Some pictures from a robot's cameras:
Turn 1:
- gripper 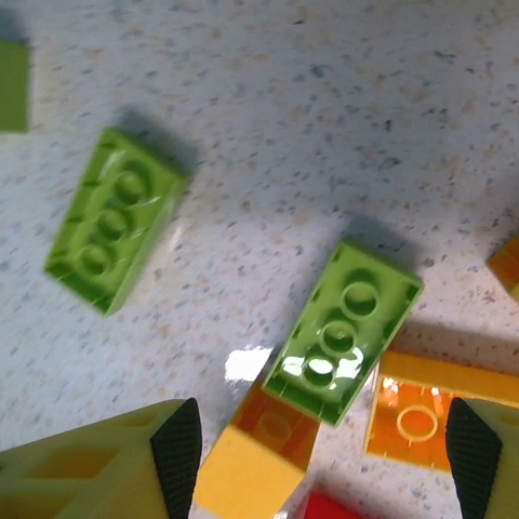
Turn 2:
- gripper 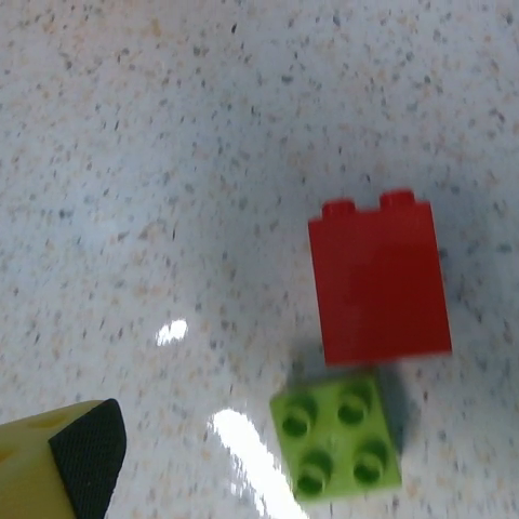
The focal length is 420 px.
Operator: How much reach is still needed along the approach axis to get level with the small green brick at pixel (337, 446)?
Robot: 1.5 cm
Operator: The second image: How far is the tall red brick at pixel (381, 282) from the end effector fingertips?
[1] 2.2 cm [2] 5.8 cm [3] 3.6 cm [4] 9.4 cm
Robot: [3] 3.6 cm
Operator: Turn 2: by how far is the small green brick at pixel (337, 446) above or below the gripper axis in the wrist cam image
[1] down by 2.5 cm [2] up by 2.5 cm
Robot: [1] down by 2.5 cm
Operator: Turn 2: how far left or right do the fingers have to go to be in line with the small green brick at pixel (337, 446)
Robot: right by 0.4 cm
